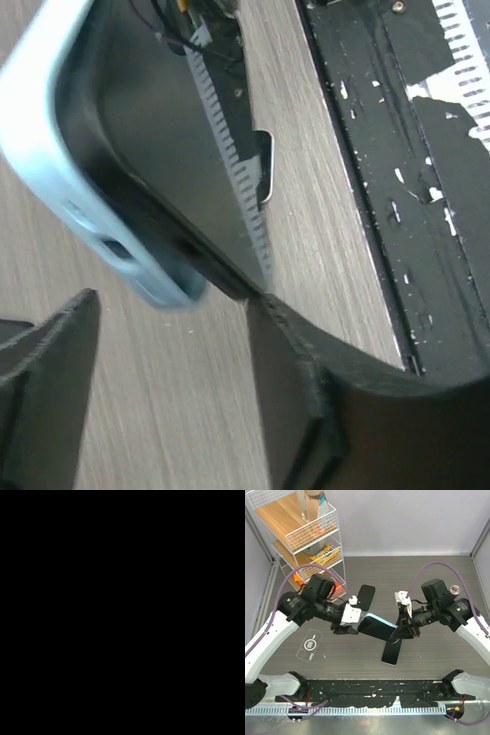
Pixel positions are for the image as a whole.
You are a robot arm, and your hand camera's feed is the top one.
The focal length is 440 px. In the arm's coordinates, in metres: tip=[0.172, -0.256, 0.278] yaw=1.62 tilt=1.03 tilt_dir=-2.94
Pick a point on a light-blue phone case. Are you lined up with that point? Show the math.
Light-blue phone case: at (53, 173)
Going straight down, the gripper lands at: (179, 300)
Gap right in the picture ≈ -0.003 m
Gap up in the picture ≈ 0.021 m
Picture right, in the arm's axes = (cos(yaw), sin(yaw)) = (cos(1.62), sin(1.62)) = (-0.049, 0.999)
Picture up, in the arm's axes = (-sin(yaw), cos(yaw)) = (-0.999, -0.049)
Move = gap right × picture right + gap up × picture up = -0.003 × (-0.049, 0.999) + 0.021 × (-0.999, -0.049) = (-0.021, -0.004) m
New position = tip + move = (0.172, -0.256) + (-0.021, -0.004) = (0.151, -0.260) m
Length of the move = √((-0.021)² + (-0.004)²) = 0.021 m
Lined up (within 0.02 m)? 0.021 ≥ 0.02, so no
